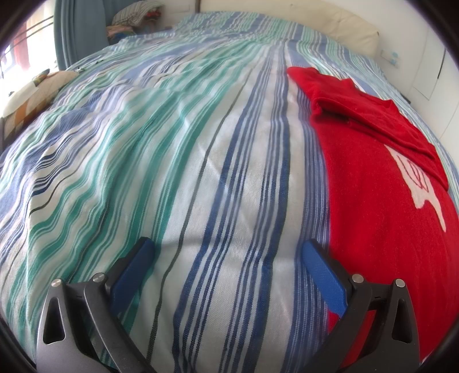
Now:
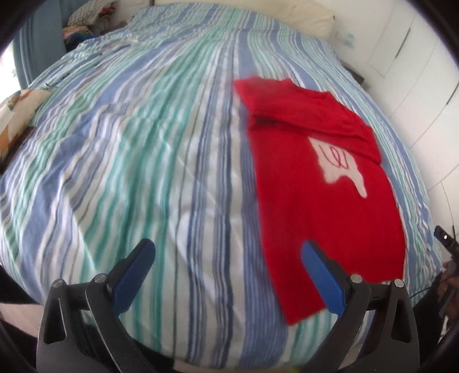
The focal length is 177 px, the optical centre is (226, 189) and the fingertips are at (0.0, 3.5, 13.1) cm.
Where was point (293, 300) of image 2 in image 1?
out of view
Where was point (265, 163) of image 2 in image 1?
[341, 162]
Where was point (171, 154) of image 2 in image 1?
[188, 134]
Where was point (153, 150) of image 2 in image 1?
[162, 126]
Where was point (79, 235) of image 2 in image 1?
[28, 228]
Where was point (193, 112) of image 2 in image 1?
[234, 89]
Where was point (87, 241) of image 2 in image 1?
[33, 240]
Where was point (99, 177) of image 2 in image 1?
[82, 156]
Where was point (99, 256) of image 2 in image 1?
[38, 266]
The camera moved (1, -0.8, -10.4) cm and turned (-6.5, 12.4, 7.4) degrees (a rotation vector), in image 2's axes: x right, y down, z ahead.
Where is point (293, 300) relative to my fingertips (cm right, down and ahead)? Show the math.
In image 1: out of view, so can't triangulate
Depth by eye: about 15.3 cm
Right of the camera: about 7.2 cm
Down from the camera: about 12.0 cm
From the fingertips = (right, down, depth) - fingertips = (7.2, 12.0, 15.3) - (0.0, 3.5, 13.1) = (7.2, 8.5, 2.2) cm
Would the fingertips close on that exact spot? no
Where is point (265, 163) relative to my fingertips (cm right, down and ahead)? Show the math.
In image 1: (341, 162)
Lens distortion: too large to triangulate
Depth by eye: about 23.9 cm
Right of the camera: about 5.4 cm
Down from the camera: about -3.6 cm
From the fingertips = (right, down, depth) - fingertips = (5.4, -3.6, 23.9) - (0.0, 3.5, 13.1) = (5.4, -7.1, 10.8) cm
Would the fingertips close on that exact spot? no
